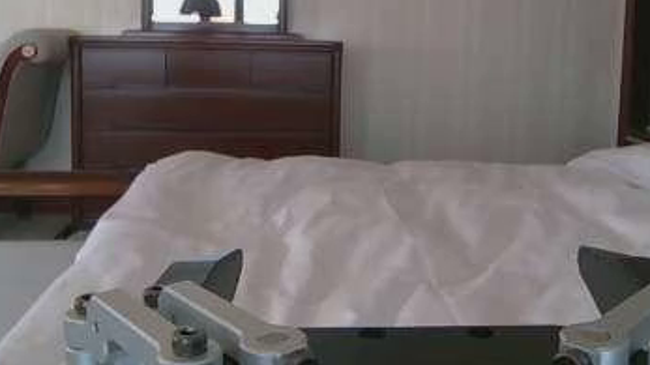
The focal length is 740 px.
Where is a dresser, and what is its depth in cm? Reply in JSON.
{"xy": [154, 94], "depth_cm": 316.8}
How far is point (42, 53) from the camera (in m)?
2.85
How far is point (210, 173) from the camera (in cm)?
156.7
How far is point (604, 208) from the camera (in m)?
1.35
